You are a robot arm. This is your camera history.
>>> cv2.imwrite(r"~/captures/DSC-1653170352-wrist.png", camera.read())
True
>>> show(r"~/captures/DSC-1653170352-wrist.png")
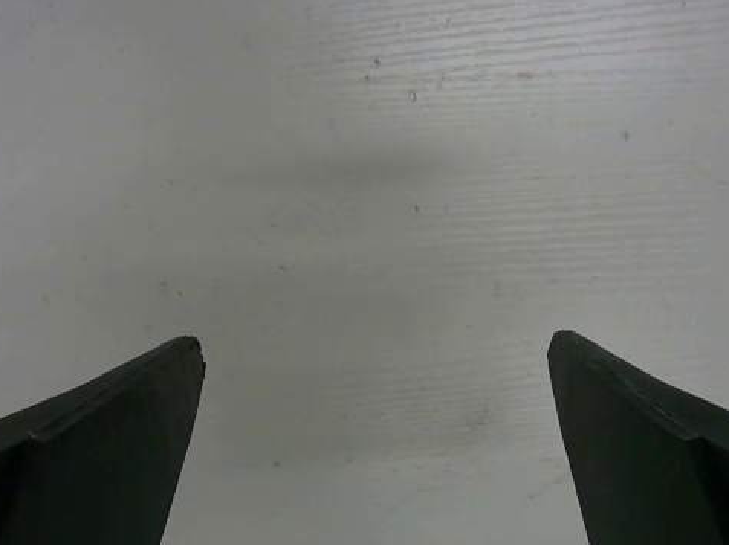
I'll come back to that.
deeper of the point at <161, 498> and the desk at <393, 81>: the desk at <393, 81>
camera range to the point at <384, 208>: 244 millimetres
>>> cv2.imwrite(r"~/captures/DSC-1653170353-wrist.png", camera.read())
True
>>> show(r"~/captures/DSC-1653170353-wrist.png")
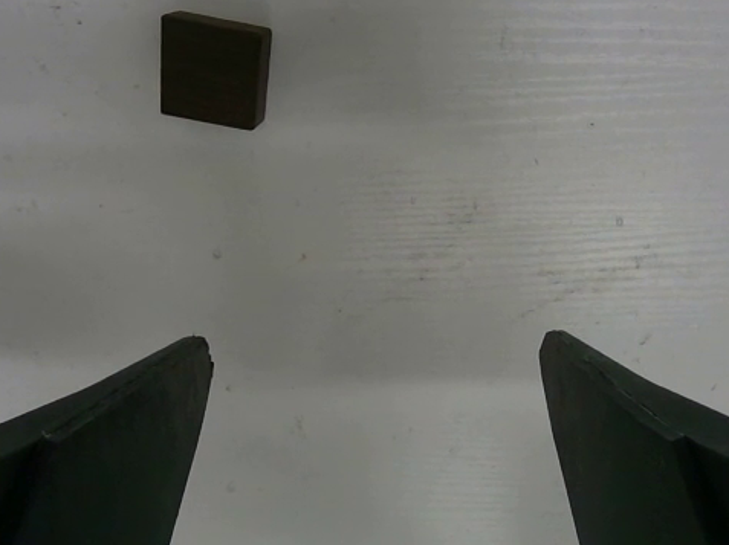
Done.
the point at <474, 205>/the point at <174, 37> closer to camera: the point at <174, 37>
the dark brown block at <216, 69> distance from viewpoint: 181 millimetres
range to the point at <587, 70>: 183 millimetres
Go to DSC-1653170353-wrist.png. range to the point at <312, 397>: 257 millimetres
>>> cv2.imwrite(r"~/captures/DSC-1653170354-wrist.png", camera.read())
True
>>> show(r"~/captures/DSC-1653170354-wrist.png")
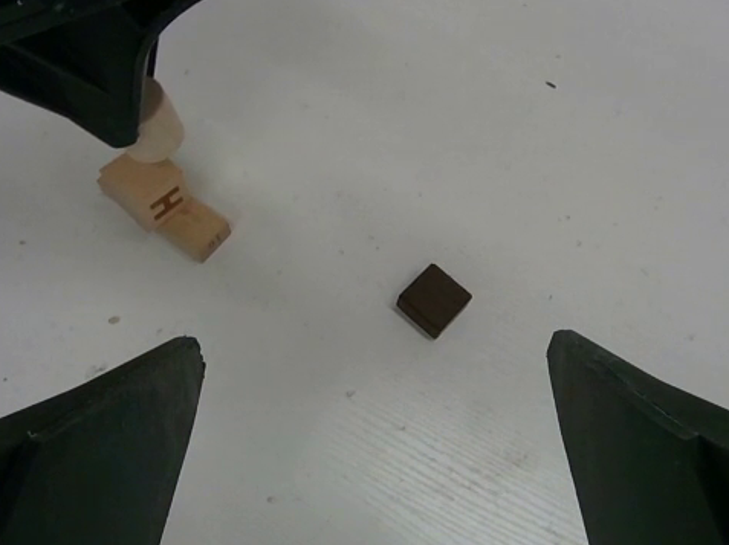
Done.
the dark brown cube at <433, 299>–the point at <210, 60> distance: 223 millimetres
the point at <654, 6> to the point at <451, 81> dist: 197 millimetres
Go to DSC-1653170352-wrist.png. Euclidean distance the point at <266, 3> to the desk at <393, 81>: 55 millimetres
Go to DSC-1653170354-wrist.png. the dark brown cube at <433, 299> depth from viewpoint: 326 millimetres
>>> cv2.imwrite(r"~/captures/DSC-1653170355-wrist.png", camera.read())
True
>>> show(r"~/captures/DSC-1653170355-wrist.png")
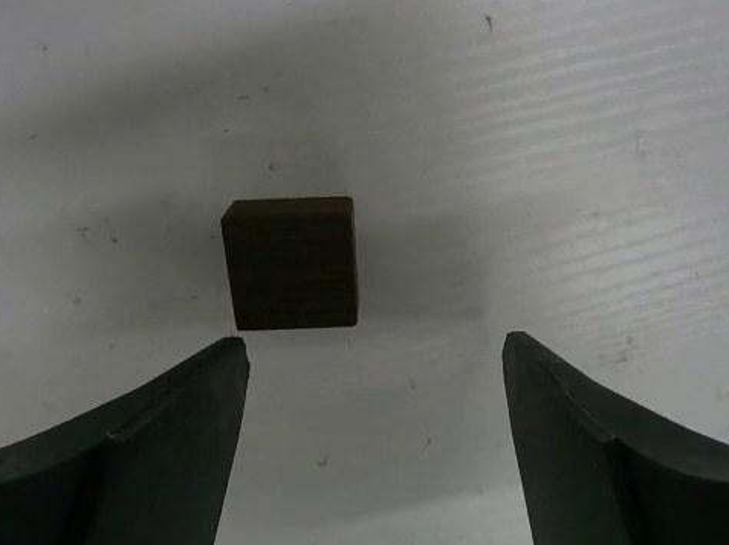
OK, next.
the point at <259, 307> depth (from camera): 147 millimetres
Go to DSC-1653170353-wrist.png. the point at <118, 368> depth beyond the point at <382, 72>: 69 millimetres
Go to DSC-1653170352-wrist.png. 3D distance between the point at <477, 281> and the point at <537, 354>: 42 millimetres
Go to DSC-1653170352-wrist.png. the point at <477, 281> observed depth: 249 millimetres
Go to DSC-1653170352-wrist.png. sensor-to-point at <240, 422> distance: 270 millimetres
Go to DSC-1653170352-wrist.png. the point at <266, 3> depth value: 228 millimetres
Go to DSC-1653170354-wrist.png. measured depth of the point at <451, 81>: 415 millimetres
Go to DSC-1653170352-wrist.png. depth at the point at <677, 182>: 235 millimetres
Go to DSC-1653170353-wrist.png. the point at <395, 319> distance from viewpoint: 234 millimetres
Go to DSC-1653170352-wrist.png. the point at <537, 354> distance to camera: 255 millimetres
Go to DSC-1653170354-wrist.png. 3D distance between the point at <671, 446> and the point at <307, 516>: 236 millimetres
